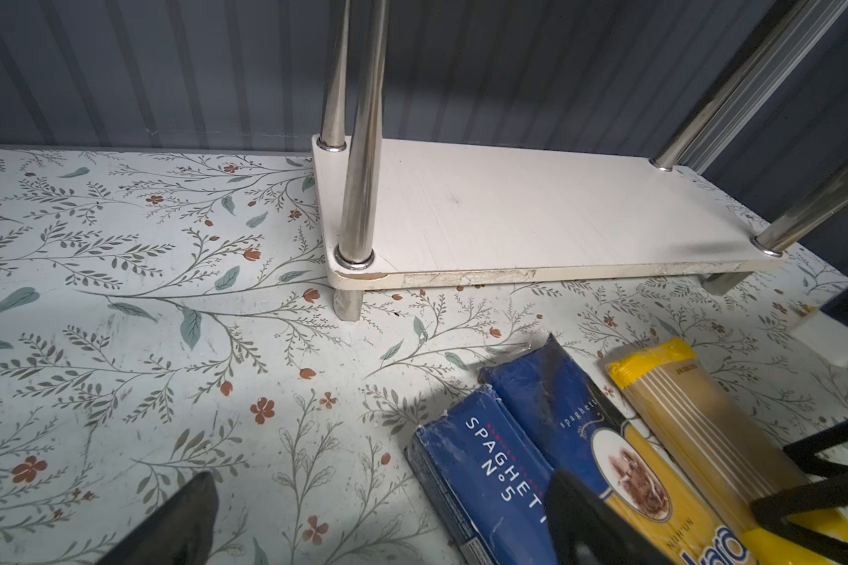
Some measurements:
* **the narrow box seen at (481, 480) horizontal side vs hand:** Right
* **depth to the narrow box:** 19 cm
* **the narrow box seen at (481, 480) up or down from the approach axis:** Down
